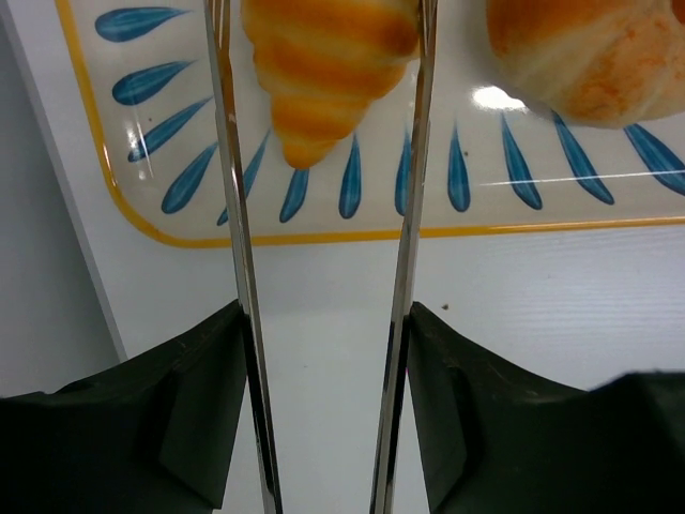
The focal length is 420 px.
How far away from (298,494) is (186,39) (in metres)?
0.313

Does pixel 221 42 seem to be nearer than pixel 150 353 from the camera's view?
No

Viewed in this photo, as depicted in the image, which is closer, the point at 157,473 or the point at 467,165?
the point at 157,473

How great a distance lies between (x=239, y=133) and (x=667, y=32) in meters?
0.192

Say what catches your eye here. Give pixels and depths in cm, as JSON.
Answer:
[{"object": "ridged croissant", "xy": [320, 87], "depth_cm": 19.0}, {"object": "round bun", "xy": [599, 58], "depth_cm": 15.9}, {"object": "blue-leaf tray", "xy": [320, 235], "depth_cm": 23.9}]

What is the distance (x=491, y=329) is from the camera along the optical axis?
0.252m

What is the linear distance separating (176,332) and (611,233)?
270 mm

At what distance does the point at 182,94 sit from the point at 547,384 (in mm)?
220

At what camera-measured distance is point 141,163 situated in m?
0.235

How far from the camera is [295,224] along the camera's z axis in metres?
0.238

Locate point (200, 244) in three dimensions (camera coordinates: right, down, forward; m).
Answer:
(-0.086, -0.008, 0.248)

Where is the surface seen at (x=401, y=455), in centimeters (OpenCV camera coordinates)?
(3.9, 13.9, 29.3)

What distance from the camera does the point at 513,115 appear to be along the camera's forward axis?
209mm

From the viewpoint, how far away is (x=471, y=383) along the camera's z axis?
0.252 feet

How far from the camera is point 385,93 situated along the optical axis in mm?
201

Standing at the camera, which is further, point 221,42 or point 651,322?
point 651,322

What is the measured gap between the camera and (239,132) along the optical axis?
8.86 inches

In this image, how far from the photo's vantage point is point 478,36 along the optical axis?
199 mm
